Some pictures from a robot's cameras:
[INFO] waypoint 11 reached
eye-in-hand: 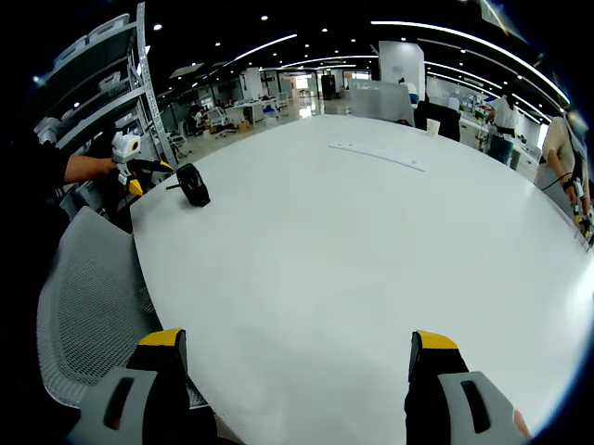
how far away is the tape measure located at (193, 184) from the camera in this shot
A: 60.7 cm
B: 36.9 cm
B
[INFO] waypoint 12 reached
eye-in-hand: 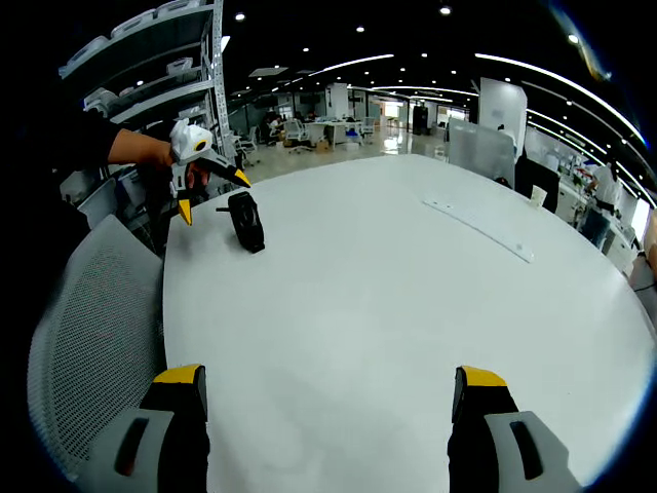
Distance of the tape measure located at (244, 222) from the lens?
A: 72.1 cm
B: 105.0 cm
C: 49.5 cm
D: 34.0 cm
D
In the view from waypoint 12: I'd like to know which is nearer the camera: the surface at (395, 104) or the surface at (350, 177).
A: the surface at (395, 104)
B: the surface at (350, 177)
B
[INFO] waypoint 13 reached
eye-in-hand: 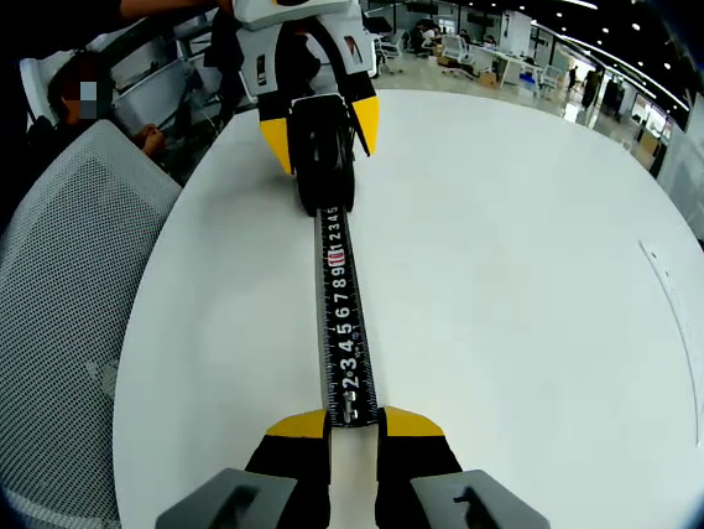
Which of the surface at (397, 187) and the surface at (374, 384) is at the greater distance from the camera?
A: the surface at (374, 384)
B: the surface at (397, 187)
B
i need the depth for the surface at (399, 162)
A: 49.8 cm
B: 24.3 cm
B
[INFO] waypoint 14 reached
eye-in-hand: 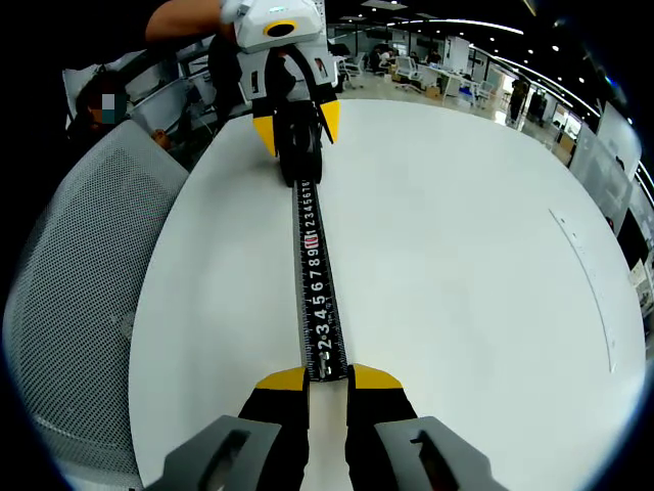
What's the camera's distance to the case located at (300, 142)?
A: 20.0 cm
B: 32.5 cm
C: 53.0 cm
A
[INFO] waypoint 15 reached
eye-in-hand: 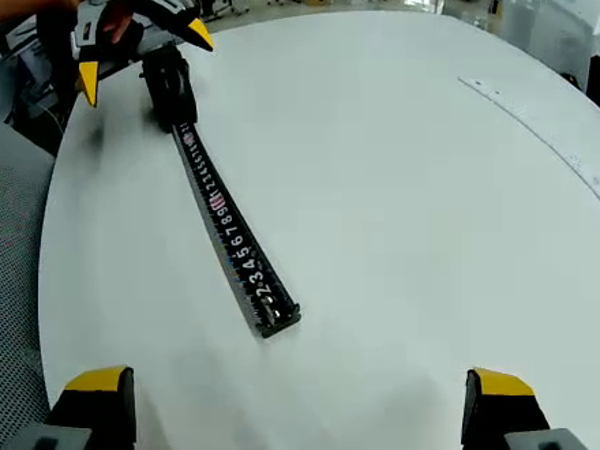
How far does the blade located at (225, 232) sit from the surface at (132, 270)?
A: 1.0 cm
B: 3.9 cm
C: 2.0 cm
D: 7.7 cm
D
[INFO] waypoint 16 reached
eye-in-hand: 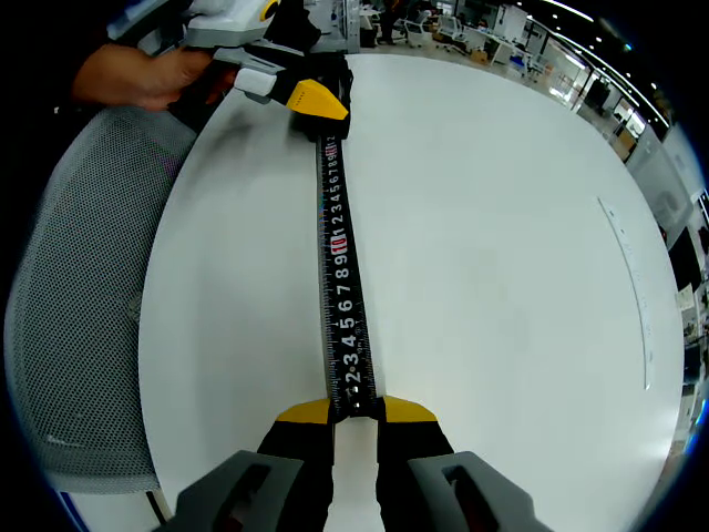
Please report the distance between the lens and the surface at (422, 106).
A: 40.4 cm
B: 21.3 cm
B
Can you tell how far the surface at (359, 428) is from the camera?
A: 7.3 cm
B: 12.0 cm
B
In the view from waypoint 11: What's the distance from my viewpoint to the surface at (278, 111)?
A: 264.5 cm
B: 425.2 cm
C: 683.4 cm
B
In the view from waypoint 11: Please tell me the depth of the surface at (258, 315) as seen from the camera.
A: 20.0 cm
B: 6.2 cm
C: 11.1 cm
A
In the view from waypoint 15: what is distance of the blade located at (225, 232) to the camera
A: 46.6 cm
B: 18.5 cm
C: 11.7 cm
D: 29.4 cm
B
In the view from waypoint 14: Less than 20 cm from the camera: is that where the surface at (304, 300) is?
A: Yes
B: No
A
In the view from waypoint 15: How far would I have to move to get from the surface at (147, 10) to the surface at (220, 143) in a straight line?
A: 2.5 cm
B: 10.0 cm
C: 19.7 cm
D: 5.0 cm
C
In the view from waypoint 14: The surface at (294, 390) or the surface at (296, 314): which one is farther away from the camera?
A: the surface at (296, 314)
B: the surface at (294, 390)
A
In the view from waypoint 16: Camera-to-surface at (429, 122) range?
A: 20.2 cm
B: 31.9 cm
A
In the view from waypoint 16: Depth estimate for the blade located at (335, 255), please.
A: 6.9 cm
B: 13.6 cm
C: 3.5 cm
B
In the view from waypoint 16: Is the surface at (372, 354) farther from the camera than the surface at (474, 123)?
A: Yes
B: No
B
